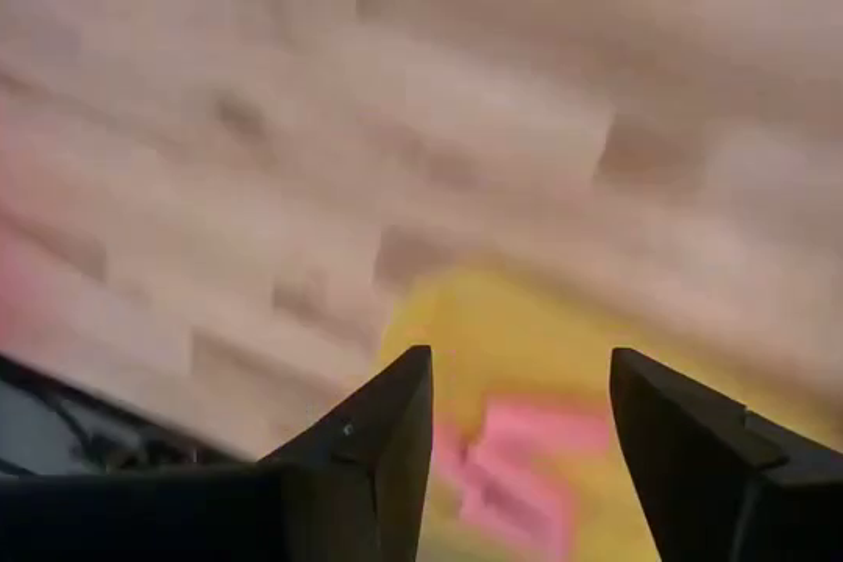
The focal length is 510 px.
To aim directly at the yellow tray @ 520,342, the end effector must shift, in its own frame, down.
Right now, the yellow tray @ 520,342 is 19.3 centimeters from the gripper tips.
